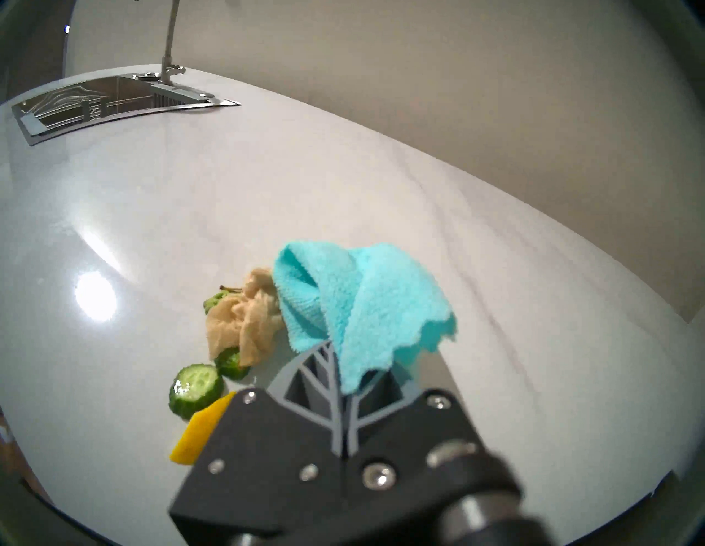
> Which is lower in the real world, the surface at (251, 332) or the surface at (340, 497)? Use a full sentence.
Of the surface at (251, 332) and the surface at (340, 497), the surface at (251, 332) is lower.
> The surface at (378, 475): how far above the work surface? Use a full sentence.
Relative to the work surface, the height of the surface at (378, 475) is 0.089 metres.
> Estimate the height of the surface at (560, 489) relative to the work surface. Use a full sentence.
Relative to the work surface, the height of the surface at (560, 489) is 0.000 metres.
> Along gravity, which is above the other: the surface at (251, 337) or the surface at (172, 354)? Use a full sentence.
The one that's higher is the surface at (251, 337).
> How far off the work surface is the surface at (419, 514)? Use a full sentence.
Relative to the work surface, the height of the surface at (419, 514) is 0.098 metres.
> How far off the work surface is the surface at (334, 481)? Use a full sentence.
Relative to the work surface, the height of the surface at (334, 481) is 0.088 metres.
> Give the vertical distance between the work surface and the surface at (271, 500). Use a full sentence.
The surface at (271, 500) is 0.086 metres above the work surface.
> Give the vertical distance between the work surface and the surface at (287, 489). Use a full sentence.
The surface at (287, 489) is 0.086 metres above the work surface.
